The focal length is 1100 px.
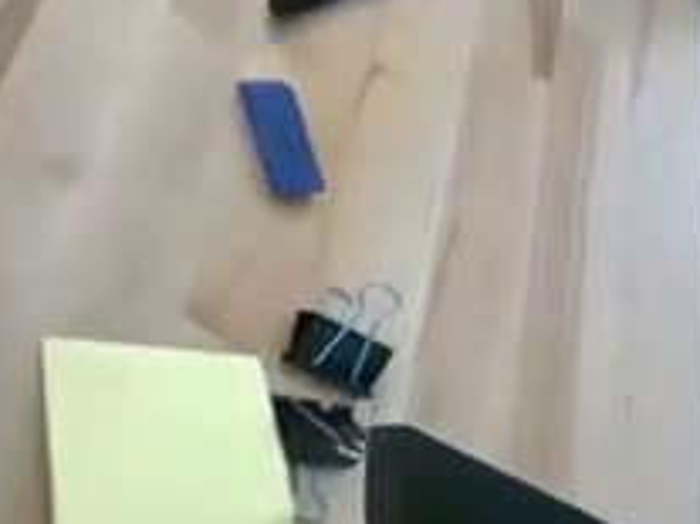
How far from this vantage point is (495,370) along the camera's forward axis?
438 mm

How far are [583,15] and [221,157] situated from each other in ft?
0.808

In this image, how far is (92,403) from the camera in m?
0.329

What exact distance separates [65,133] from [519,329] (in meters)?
0.195

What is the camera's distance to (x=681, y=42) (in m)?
0.616

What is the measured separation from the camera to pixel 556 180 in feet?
1.674

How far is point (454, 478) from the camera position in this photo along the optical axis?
3.78 inches

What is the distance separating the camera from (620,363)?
1.575 ft

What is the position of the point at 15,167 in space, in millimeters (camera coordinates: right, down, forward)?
(-111, -32, 352)

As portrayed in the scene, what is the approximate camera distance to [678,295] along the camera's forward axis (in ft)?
1.709

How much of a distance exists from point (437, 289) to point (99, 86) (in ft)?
0.494

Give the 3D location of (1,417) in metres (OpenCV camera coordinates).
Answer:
(-0.103, 0.046, 0.312)

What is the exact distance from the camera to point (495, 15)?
53.8 cm

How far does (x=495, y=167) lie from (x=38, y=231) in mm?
216

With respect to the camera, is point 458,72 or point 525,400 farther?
point 458,72

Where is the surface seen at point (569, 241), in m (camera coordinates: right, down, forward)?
(0.087, -0.008, 0.496)

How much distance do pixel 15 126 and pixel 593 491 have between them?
0.252 meters

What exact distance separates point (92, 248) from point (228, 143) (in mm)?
77

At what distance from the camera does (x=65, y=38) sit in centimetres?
38.7
